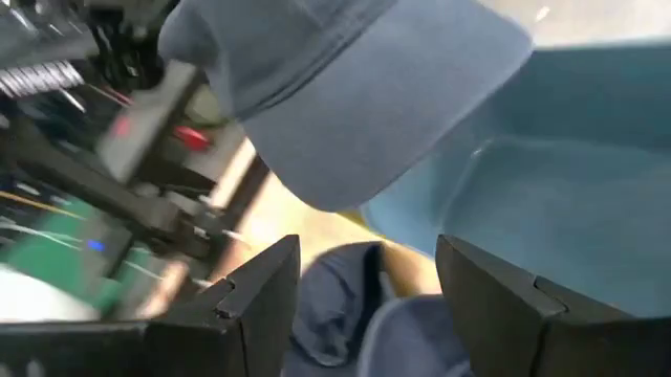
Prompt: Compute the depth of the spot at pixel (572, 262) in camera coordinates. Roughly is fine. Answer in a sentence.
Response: The spot at pixel (572, 262) is at a depth of 11 in.

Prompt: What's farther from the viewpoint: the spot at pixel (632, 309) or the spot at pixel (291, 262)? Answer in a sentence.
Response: Checking the spot at pixel (632, 309) against the spot at pixel (291, 262), the farther from the camera turns out to be the spot at pixel (632, 309).

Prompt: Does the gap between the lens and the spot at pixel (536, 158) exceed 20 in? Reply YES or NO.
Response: NO

